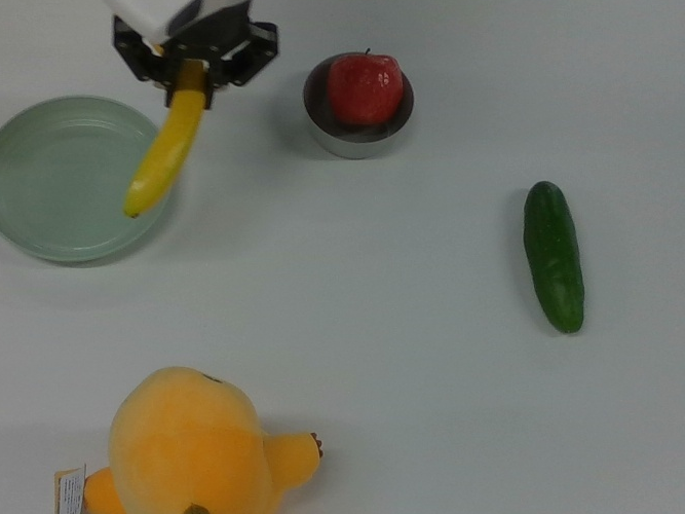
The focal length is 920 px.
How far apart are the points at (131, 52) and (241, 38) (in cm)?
9.0
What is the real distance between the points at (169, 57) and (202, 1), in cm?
12.4
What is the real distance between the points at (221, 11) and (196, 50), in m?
0.087
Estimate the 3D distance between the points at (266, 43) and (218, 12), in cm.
8.8
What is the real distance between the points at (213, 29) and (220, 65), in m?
0.074
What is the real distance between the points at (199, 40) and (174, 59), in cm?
5.9
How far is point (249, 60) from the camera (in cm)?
76.4
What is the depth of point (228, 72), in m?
0.782
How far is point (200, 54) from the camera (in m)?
0.749
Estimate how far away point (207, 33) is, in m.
0.683
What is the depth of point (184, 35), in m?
0.688
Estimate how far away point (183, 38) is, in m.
0.691
